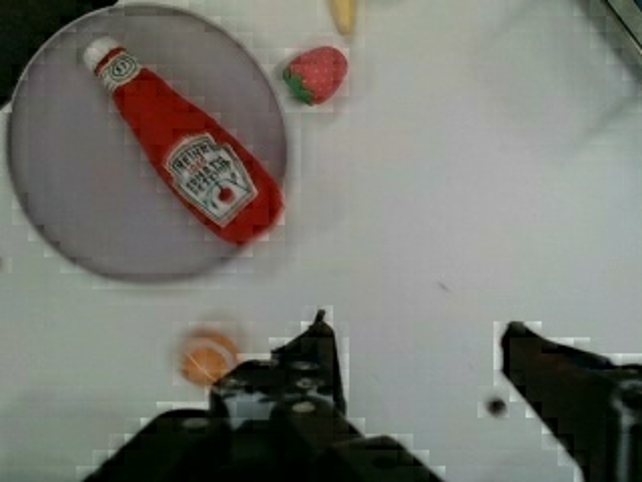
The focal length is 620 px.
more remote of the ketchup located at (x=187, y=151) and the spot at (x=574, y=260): spot at (x=574, y=260)
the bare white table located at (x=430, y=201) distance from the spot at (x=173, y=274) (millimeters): 236
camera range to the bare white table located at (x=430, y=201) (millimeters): 555
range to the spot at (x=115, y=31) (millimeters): 513
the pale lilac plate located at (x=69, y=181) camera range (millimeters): 532
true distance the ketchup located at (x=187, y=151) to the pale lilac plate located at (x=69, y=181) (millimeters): 131
